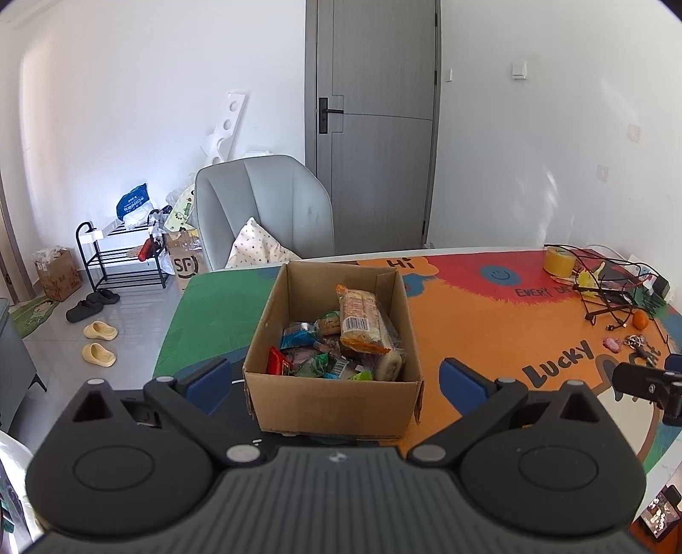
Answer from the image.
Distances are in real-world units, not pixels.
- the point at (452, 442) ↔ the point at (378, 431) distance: 0.8 ft
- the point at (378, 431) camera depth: 0.9 ft
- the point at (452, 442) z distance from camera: 0.2 ft
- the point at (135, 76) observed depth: 4.3 ft
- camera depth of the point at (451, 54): 4.7 ft
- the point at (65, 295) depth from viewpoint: 5.5 ft
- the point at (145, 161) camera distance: 5.3 ft
